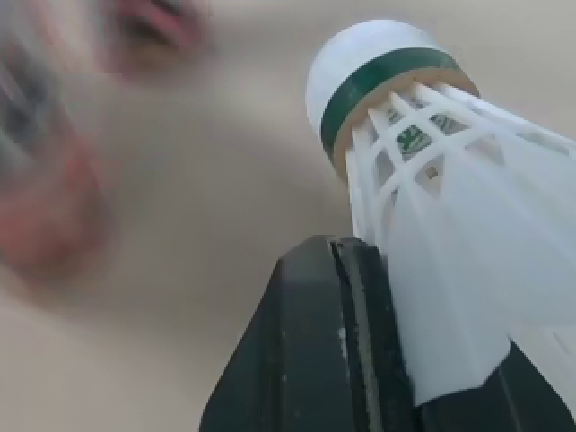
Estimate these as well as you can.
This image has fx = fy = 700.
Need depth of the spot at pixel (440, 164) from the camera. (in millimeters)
94
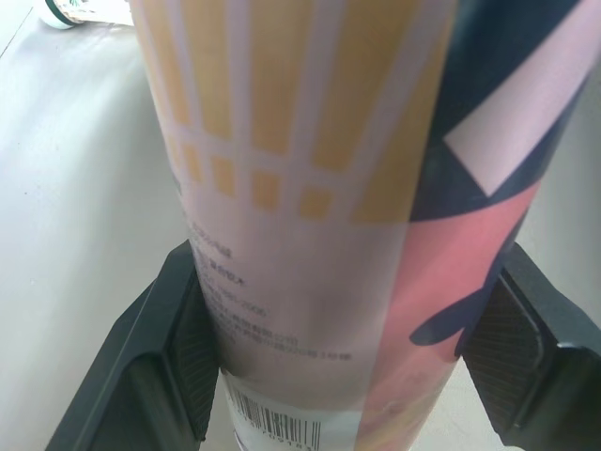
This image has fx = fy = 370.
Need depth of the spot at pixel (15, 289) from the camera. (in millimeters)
147
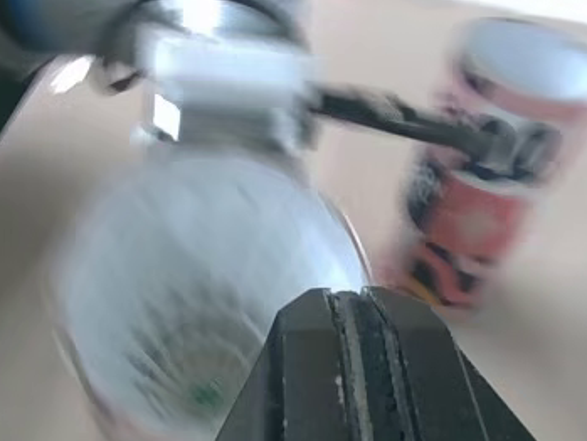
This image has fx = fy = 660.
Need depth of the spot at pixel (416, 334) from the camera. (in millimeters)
74
